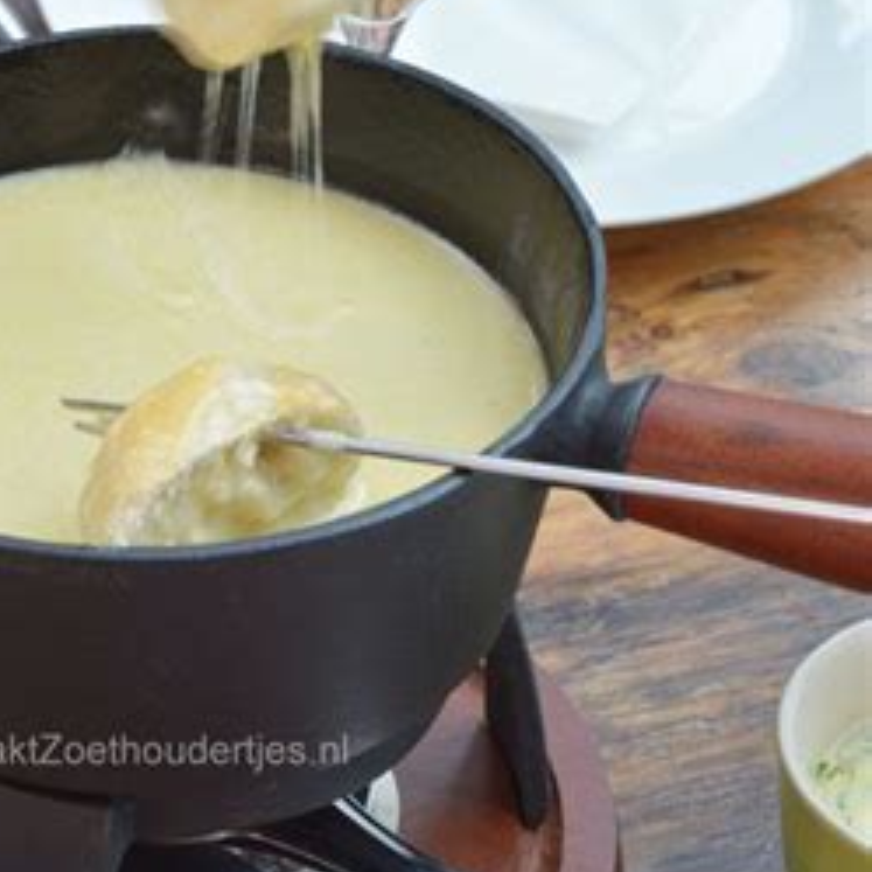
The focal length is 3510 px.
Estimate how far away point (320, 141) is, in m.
0.831
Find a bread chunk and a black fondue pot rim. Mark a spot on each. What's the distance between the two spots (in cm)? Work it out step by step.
Bread chunk: pixel (218, 457), depth ≈ 72.6 cm
Black fondue pot rim: pixel (190, 551), depth ≈ 68.6 cm
Offset in the image plane ≈ 1.9 cm
Depth offset = 72.6 - 68.6 = 4.0 cm
Straight-line distance = sqrt(offset in the image plane^2 + depth offset^2) = sqrt(1.9^2 + 4.0^2) = 4.4 cm
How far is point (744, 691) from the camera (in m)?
0.863
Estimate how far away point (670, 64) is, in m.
1.031
